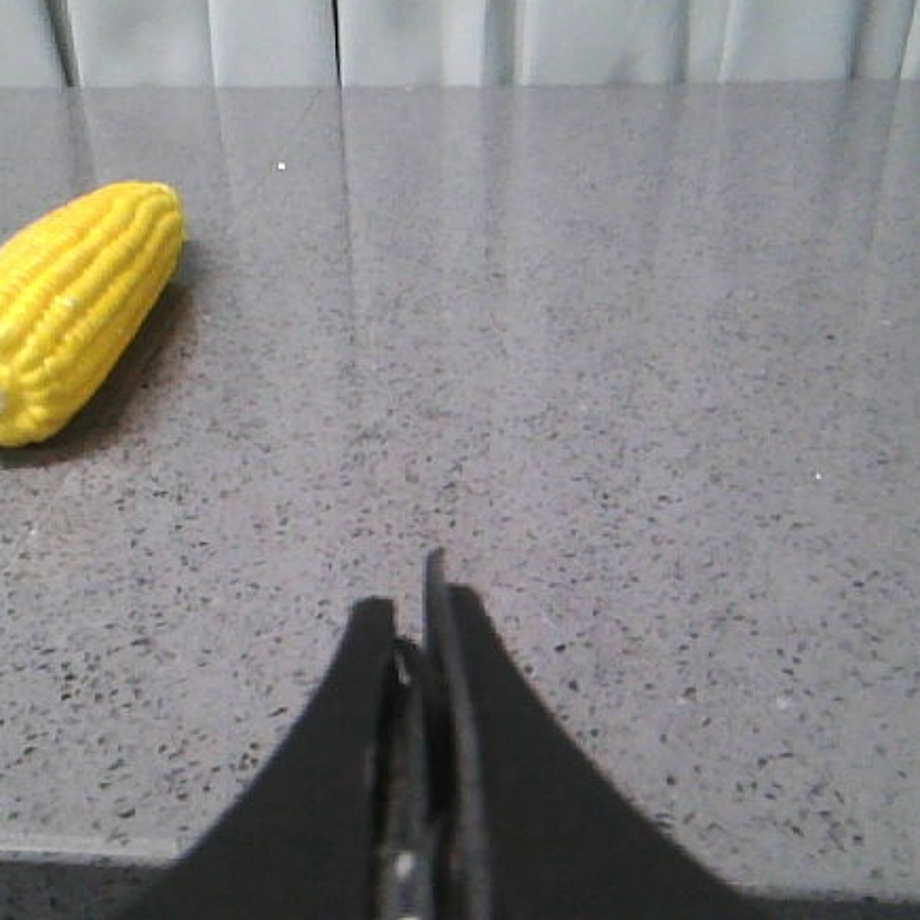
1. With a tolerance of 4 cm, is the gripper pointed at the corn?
No
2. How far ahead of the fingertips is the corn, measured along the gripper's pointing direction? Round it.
18 cm
